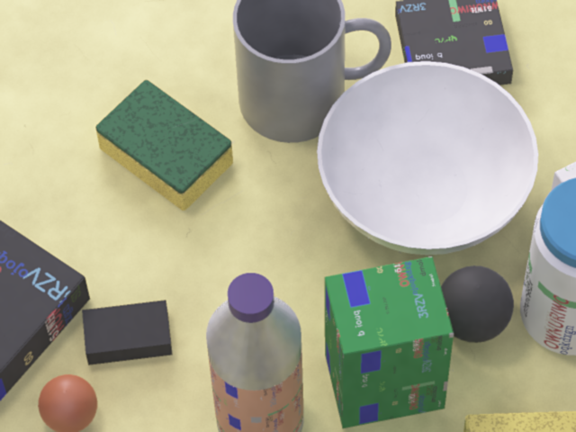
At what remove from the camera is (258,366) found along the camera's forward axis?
4.219 ft

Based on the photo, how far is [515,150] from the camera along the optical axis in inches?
59.09

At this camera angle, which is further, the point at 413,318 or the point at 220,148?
the point at 220,148

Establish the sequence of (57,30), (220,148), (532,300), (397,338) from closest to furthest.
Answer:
(397,338) → (532,300) → (220,148) → (57,30)

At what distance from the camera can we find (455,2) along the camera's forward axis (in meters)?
1.584

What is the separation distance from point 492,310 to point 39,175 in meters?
0.378

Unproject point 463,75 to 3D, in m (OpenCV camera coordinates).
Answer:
(0.136, -0.109, 1.512)

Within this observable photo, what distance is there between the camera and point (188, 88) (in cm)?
157.2

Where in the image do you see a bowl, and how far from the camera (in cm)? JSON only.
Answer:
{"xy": [427, 157], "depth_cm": 153.0}

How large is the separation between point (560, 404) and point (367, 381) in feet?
0.528

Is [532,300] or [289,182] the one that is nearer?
[532,300]

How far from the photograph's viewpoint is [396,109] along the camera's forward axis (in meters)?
1.533

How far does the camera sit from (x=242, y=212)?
1.513 metres

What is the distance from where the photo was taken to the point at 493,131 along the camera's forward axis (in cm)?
151.8

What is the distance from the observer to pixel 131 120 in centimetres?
151.9

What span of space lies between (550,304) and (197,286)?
0.272 metres

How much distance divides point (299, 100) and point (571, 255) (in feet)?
0.897

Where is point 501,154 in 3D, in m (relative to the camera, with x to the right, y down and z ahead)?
(0.165, -0.048, 1.512)
